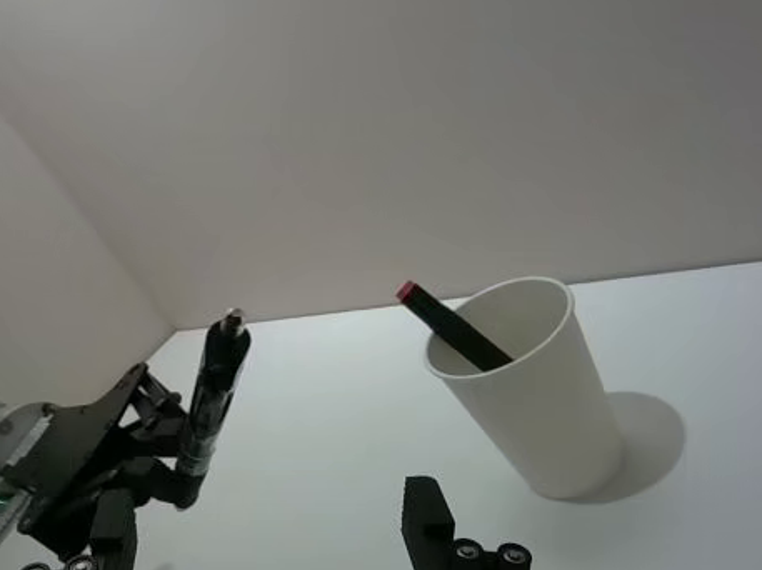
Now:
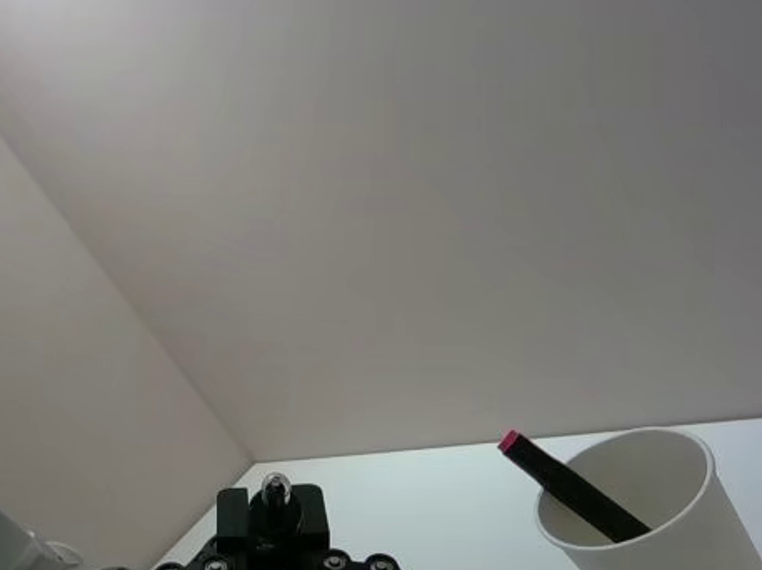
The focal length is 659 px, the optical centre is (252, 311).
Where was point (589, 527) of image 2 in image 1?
[466, 362]
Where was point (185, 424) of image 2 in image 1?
[107, 293]
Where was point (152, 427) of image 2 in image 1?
[74, 296]
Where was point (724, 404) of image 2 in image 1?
[597, 264]
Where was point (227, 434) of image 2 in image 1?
[149, 303]
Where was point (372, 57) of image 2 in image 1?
out of view
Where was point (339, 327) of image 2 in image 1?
[257, 194]
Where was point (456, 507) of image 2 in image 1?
[360, 362]
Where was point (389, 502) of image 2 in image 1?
[301, 360]
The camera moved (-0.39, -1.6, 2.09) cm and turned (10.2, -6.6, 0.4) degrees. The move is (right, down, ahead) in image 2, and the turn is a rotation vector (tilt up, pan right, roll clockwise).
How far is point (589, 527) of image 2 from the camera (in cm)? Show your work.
Same point in image 1: (466, 362)
Lens distortion: small
Without the rotation = (466, 362) rotated by (-10.2, 6.6, -0.4) degrees = (563, 487)
Disparity in y = 487 - 527 = -40 px
Pixels from centre = 487 - 311 = 176 px
Depth = (focal length * move down - pixels from centre * move ahead) / disparity = (659 * (-1.6) - 176 * 2.09) / (-40) = (-1054.4 - 367.84) / (-40) = -1422.24 / (-40) = 35.6 cm
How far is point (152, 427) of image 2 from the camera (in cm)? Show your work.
Same point in image 1: (74, 296)
Lens distortion: small
Without the rotation = (74, 296) rotated by (-10.2, 6.6, -0.4) degrees = (152, 414)
Disparity in y = 414 - 427 = -13 px
Pixels from centre = 414 - 311 = 103 px
Depth = (focal length * move down - pixels from centre * move ahead) / disparity = (659 * (-1.6) - 103 * 2.09) / (-13) = (-1054.4 - 215.27) / (-13) = -1269.67 / (-13) = 97.7 cm
